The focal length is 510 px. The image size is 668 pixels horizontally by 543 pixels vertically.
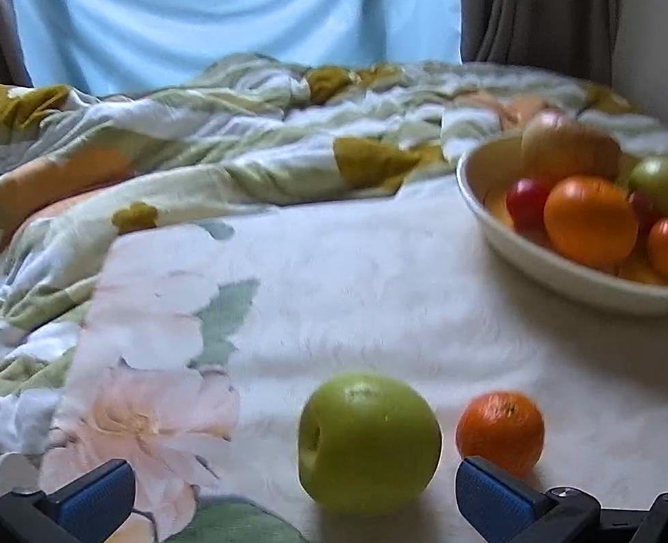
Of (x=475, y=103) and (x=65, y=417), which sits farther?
(x=475, y=103)

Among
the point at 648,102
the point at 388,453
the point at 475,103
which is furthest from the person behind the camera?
the point at 648,102

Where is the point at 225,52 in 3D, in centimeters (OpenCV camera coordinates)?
(-29.9, -64.6, 136.3)

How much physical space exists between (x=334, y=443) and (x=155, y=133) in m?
0.772

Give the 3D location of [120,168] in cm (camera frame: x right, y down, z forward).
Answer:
(-34.4, -17.8, 77.3)

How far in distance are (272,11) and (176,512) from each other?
4.685 feet

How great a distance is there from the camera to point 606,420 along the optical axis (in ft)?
0.646

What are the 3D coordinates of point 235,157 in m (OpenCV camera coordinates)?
(-0.155, -0.186, 0.793)

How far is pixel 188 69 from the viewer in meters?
1.371

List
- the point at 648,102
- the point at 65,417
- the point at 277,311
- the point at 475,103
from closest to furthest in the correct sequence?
the point at 65,417
the point at 277,311
the point at 475,103
the point at 648,102

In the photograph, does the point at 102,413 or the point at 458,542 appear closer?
the point at 458,542

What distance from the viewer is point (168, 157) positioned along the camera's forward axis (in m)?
0.815

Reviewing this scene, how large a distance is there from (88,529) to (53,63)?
156.8 cm

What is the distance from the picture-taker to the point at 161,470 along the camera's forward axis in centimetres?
18.9

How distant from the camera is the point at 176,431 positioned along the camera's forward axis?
0.205 meters

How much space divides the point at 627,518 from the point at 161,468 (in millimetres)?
174

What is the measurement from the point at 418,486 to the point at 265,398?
8.4 cm

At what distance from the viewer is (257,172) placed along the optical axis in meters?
0.712

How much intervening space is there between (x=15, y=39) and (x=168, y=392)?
1.351 metres

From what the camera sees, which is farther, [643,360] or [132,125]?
[132,125]

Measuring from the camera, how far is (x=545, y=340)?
0.778 feet

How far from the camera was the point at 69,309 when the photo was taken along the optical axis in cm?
58.0

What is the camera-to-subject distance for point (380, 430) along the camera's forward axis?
0.509 ft
